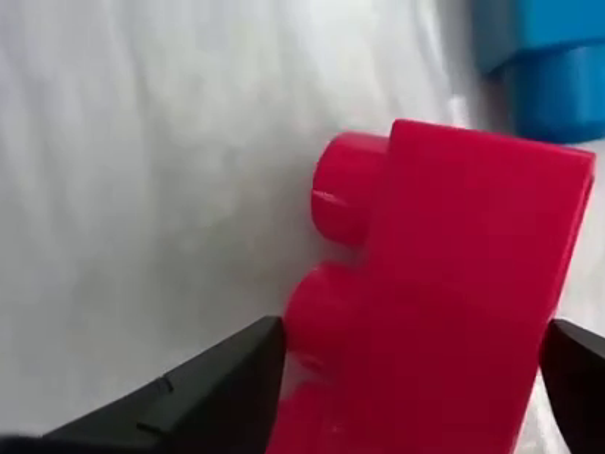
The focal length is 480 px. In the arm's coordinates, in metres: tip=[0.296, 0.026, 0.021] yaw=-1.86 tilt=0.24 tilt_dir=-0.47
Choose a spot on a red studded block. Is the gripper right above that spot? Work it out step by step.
Red studded block: at (430, 310)
Going straight down, the gripper lands at: (413, 346)
Error right in the picture ≈ 0.002 m
Error up in the picture ≈ 0.010 m
Picture right, in the arm's axes = (cos(yaw), sin(yaw)) = (cos(-1.86), sin(-1.86)) = (-0.285, -0.958)
Picture up, in the arm's axes = (-sin(yaw), cos(yaw)) = (0.958, -0.285)
Move = error right × picture right + error up × picture up = 0.002 × (-0.285, -0.958) + 0.010 × (0.958, -0.285) = (0.009, -0.005) m
Target = tip + move = (0.296, 0.026) + (0.009, -0.005) = (0.305, 0.021) m
Distance to move = √(0.009² + (-0.005)²) = 0.010 m
Lined up (within 0.02 m)? 0.010 < 0.02, so yes
